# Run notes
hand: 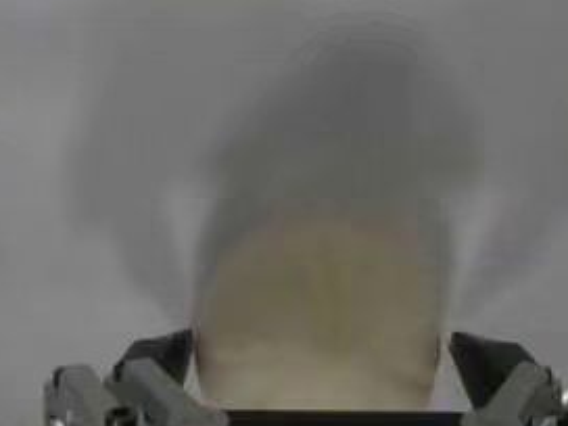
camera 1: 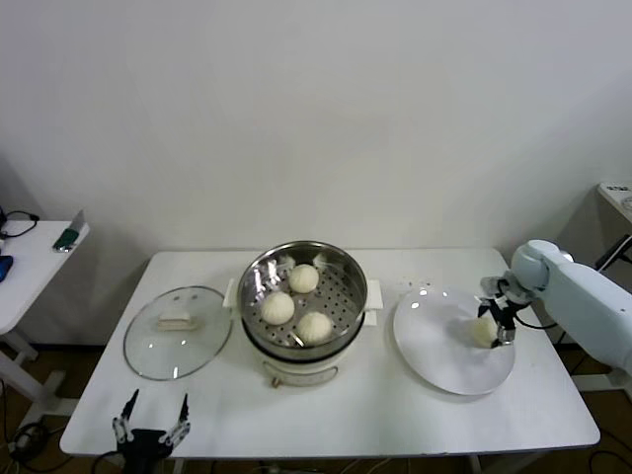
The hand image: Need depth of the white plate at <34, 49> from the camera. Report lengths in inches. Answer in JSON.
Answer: {"value_in": 9.0}
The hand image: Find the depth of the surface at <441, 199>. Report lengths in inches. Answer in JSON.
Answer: {"value_in": 9.6}
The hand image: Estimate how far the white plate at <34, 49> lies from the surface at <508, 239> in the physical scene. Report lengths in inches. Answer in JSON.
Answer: {"value_in": 7.0}
